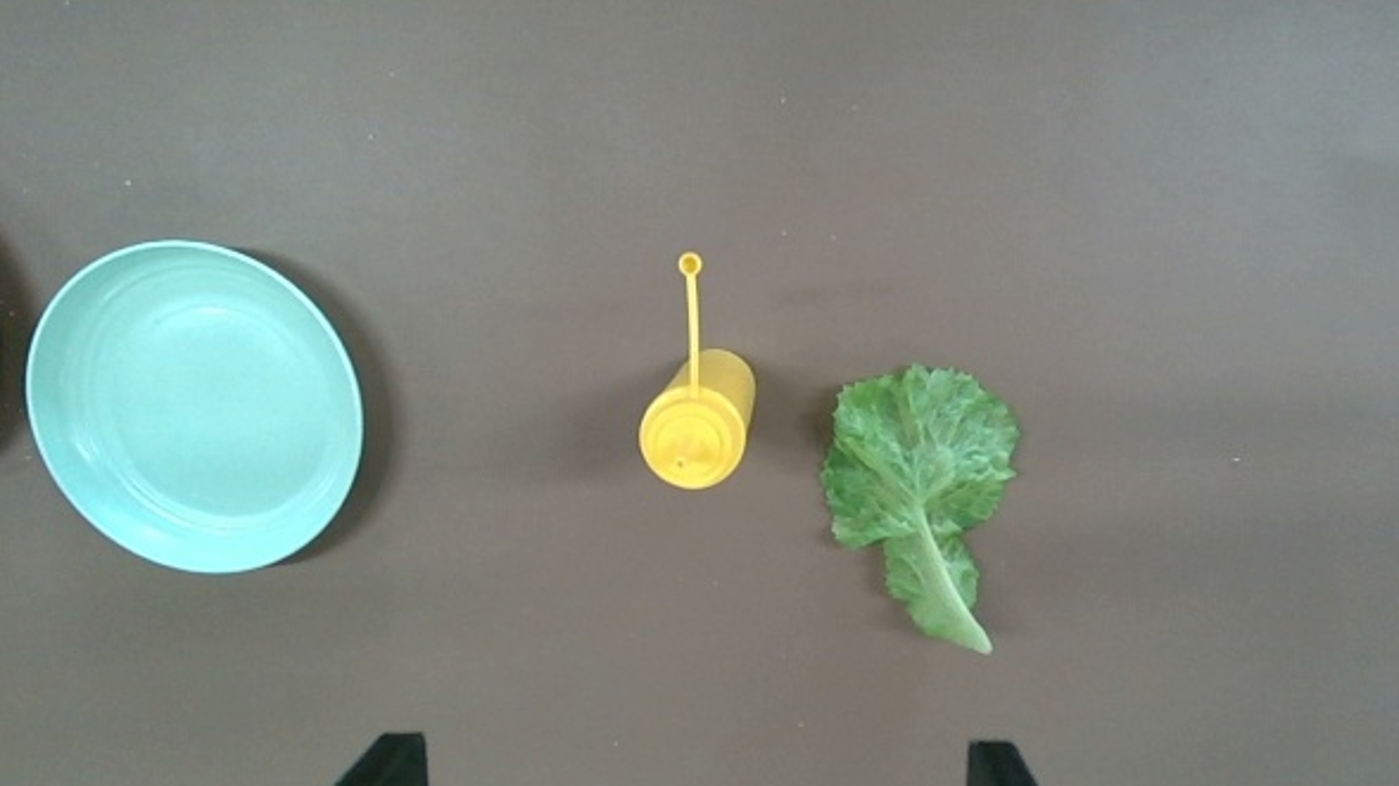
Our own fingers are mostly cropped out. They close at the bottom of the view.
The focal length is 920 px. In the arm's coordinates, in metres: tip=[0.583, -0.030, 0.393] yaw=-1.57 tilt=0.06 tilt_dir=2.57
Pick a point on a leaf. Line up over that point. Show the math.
Leaf: at (920, 457)
Where the gripper would land: (763, 416)
Error right in the image ≈ 0.092 m
Error up in the image ≈ -0.021 m
Image right, in the arm's axes = (cos(yaw), sin(yaw)) = (cos(-1.57), sin(-1.57)) = (0.001, -1.000)
Image up, in the arm's axes = (-sin(yaw), cos(yaw)) = (1.000, 0.001)
Move = error right · image right + error up · image up = 0.092 · (0.001, -1.000) + (-0.021) · (1.000, 0.001) = (-0.021, -0.092) m
Target = tip + move = (0.583, -0.030) + (-0.021, -0.092) = (0.562, -0.122) m
Length of the move = √((-0.021)² + (-0.092)²) = 0.094 m
Lined up already (within 0.02 m)? 0.094 ≥ 0.02, so no
